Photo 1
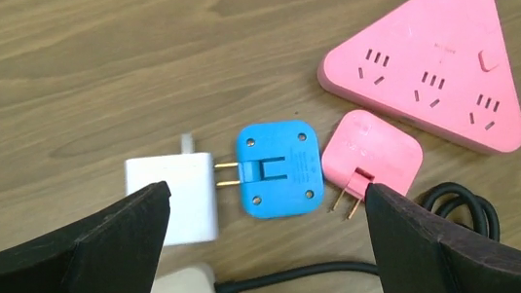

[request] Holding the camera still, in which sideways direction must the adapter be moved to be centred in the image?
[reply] Left.
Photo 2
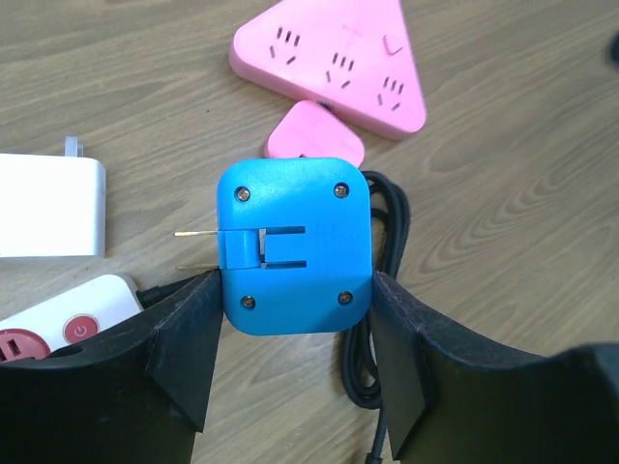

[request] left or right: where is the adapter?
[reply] Left.
